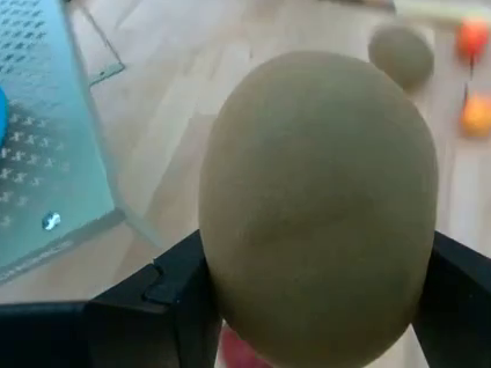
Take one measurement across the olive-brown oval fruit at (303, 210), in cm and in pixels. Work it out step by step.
Physical size ≈ 4.7 cm
Opposite edges: (199, 210), (434, 210)
Size in pixels = 434 − 199 = 235 px
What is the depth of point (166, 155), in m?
0.384
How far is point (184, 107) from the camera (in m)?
0.419
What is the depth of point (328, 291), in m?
0.072
